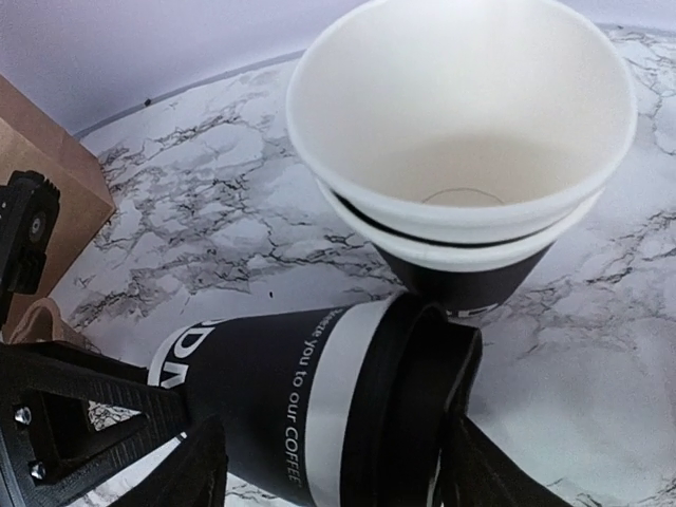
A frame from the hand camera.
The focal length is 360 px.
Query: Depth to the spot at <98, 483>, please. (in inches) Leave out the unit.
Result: 3.9
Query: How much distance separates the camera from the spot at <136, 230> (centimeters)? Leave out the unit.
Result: 27.8
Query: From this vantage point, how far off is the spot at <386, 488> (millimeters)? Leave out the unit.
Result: 85
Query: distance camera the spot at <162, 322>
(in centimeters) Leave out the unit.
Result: 23.0
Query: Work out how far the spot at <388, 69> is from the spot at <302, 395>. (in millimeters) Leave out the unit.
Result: 100
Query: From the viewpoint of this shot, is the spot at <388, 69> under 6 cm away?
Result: nope
